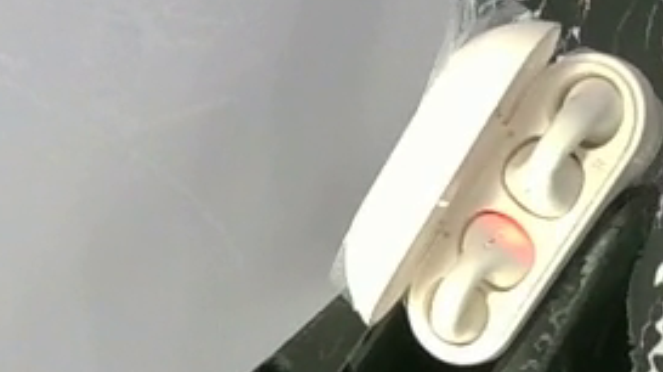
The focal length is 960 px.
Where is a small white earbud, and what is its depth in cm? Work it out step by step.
Location: (494, 246)
Endpoints: (439, 337), (515, 221)
Span in pixels = sqrt((515 - 439)^2 + (337 - 221)^2) = 139 px
Physical span: about 2.7 cm
Distance = focal length * physical span / span in pixels = 960 * 2.7 / 139 = 18.6 cm
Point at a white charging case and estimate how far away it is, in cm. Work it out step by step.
Location: (499, 91)
Endpoints: (418, 339), (581, 52)
Span in pixels = sqrt((581 - 418)^2 + (339 - 52)^2) = 330 px
Physical span: about 6.3 cm
Distance = focal length * physical span / span in pixels = 960 * 6.3 / 330 = 18.3 cm
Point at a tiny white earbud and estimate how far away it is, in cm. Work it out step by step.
Location: (542, 181)
Endpoints: (523, 203), (617, 96)
Span in pixels = sqrt((617 - 523)^2 + (203 - 96)^2) = 142 px
Physical span: about 2.6 cm
Distance = focal length * physical span / span in pixels = 960 * 2.6 / 142 = 17.6 cm
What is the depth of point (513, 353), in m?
0.192
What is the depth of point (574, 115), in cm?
17.4
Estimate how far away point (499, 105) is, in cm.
16.9
